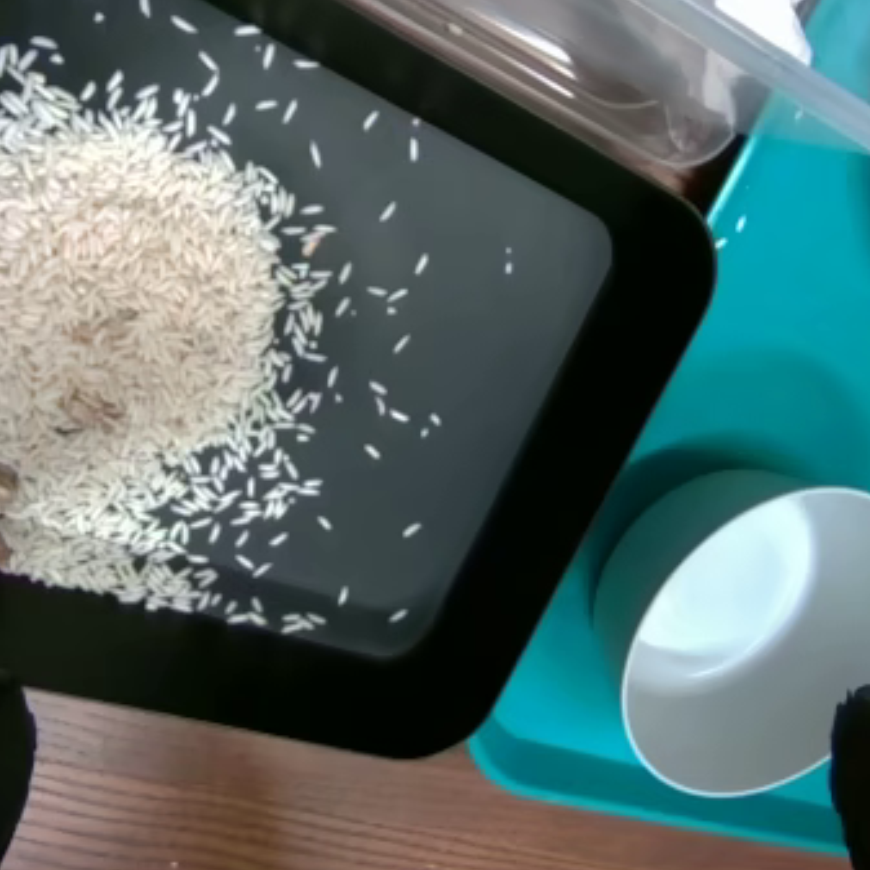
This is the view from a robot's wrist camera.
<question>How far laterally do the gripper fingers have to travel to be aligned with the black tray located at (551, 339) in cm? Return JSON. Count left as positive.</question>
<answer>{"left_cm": -3.7}</answer>
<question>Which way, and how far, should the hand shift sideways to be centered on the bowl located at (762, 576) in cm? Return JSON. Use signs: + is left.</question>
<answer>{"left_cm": -12.7}</answer>
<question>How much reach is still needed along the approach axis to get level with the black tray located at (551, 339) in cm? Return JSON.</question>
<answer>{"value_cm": 18.5}</answer>
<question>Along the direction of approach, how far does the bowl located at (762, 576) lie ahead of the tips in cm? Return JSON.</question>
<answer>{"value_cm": 19.6}</answer>
